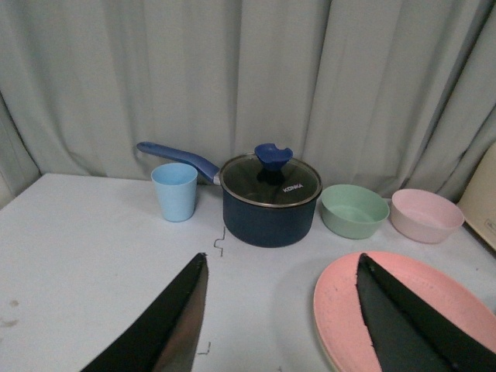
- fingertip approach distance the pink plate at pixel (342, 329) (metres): 0.160
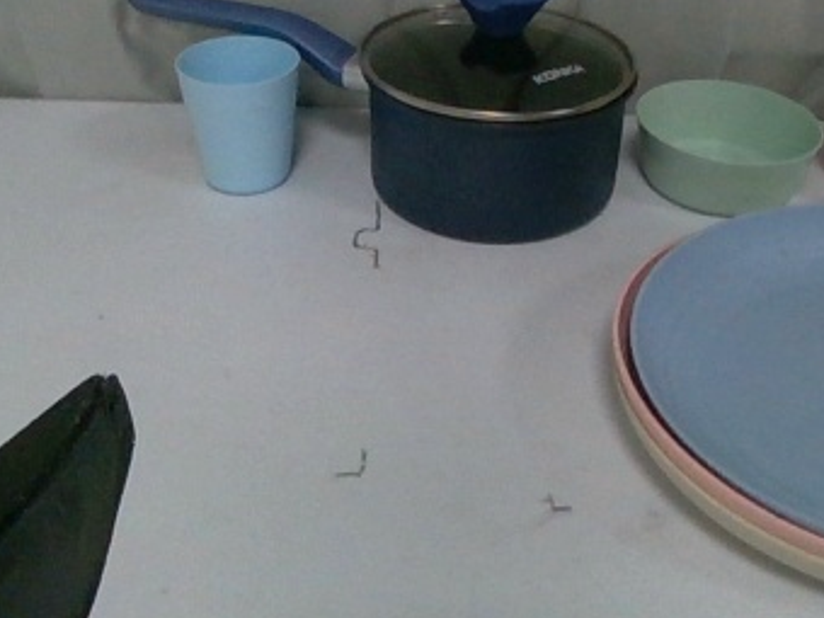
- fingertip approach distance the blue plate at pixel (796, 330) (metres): 0.316
